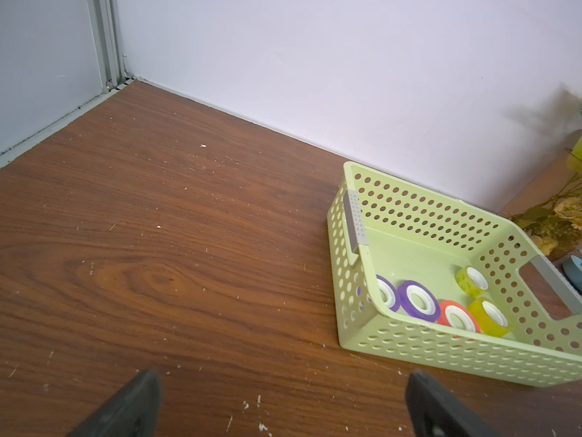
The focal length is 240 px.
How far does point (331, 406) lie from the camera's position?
0.198 meters

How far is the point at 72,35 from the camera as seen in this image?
1.229 feet

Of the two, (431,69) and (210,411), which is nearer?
(210,411)

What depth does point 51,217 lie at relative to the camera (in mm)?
232

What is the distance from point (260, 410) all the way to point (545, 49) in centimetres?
68.1

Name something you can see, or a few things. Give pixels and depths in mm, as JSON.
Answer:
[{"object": "pale green storage box", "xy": [427, 348], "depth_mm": 218}]

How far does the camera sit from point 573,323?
28.8cm

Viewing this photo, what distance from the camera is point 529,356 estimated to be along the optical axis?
0.219 meters

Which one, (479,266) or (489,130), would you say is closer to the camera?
(479,266)

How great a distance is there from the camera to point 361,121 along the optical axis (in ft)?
1.780

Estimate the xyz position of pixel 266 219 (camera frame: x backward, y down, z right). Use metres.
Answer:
(-0.328, 0.003, -0.034)

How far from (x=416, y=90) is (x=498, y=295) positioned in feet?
1.223

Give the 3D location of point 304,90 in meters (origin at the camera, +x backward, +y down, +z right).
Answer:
(-0.508, -0.239, 0.026)

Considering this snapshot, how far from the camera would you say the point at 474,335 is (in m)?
0.198

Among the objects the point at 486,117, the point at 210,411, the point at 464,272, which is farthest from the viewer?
the point at 486,117

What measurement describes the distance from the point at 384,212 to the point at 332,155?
20.0 centimetres

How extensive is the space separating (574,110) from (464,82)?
9.17 inches

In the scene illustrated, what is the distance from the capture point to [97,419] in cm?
6.4
